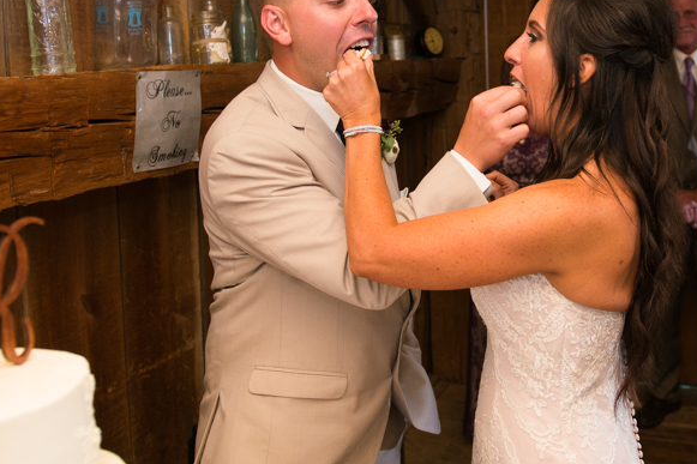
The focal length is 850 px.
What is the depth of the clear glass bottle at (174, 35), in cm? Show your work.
Opposite edges: (170, 5), (172, 64)
True size ≈ 14.3 cm
Apparent size = √((172 - 170)² + (64 - 5)²) = 59 px
Distance from the camera = focal length × true size / apparent size = 850 × 14.3 / 59 = 206.0 cm
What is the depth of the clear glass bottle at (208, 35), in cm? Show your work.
Opposite edges: (209, 0), (211, 63)
True size ≈ 15.7 cm
Apparent size = √((211 - 209)² + (63 - 0)²) = 63 px
Distance from the camera = focal length × true size / apparent size = 850 × 15.7 / 63 = 211.8 cm
